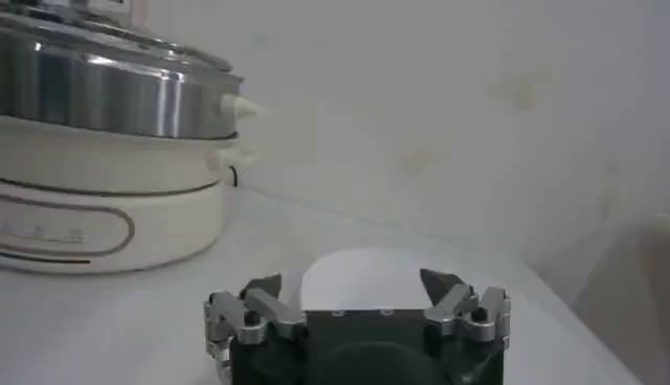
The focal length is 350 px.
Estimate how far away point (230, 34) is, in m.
0.70
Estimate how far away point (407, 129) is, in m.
0.67
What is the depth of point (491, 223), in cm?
69.0
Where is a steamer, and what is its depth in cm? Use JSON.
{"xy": [105, 100], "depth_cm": 30.8}
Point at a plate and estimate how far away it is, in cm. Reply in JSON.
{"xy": [356, 274], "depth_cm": 45.6}
